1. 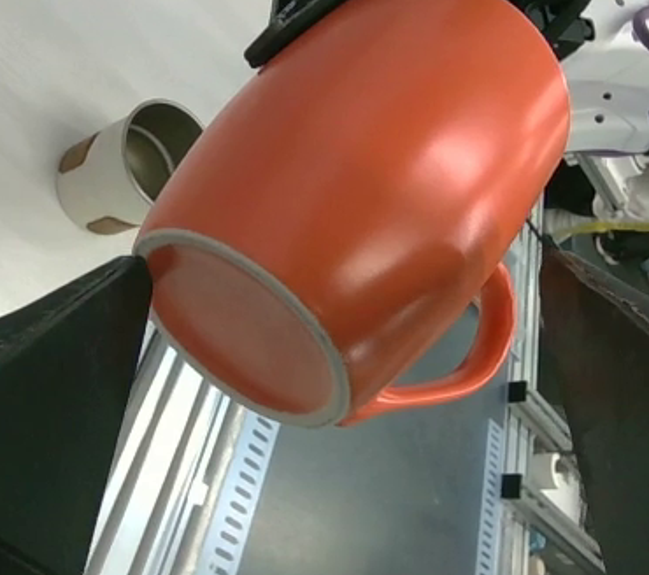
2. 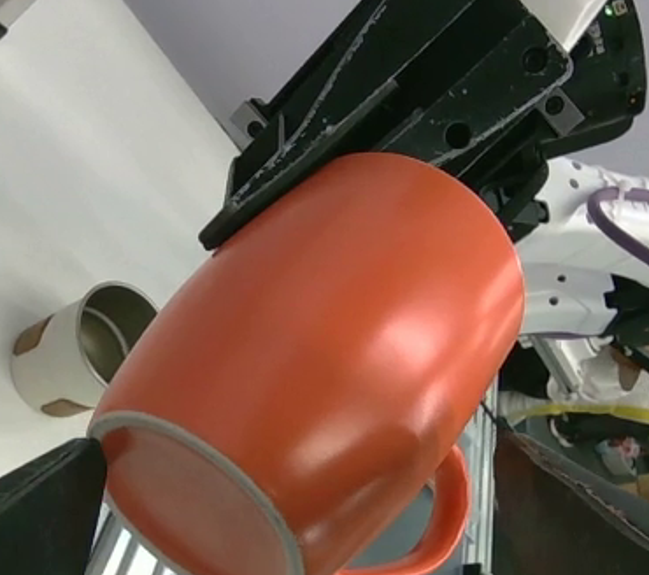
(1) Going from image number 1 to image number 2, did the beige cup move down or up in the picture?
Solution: Down.
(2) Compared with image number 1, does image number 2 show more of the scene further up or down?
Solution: Up.
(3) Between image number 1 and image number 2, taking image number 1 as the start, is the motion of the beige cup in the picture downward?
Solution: Yes.
